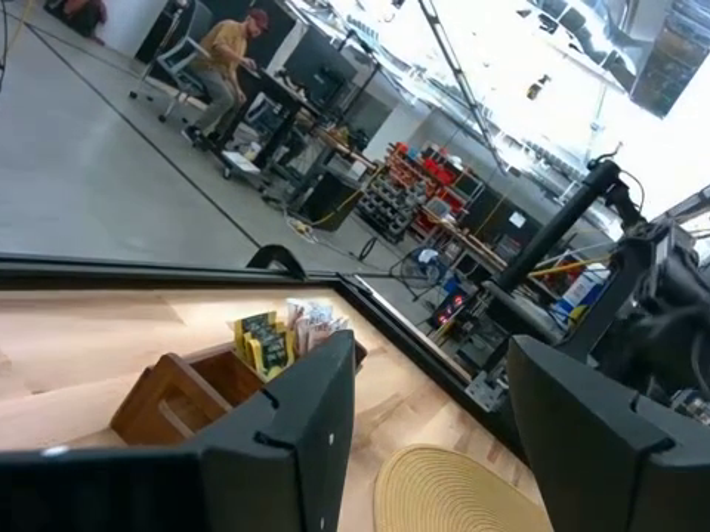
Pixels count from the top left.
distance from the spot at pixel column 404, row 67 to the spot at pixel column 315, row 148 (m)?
1.311 m.
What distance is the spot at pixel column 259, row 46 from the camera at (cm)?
406.9 cm.
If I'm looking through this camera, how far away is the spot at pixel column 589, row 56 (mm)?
3722 mm.
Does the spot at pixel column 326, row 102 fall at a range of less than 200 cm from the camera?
No.
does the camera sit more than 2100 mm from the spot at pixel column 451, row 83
Yes.
